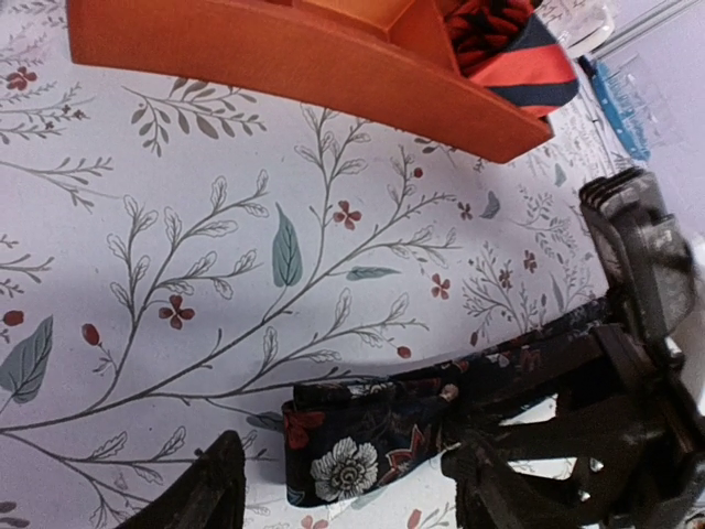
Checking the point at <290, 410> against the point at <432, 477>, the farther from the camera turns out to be the point at <432, 477>.
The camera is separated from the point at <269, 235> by 15.2 cm.
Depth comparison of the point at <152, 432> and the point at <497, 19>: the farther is the point at <497, 19>.
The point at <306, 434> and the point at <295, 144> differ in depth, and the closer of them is the point at <306, 434>.
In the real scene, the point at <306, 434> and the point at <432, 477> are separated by 8.7 cm, point to point.
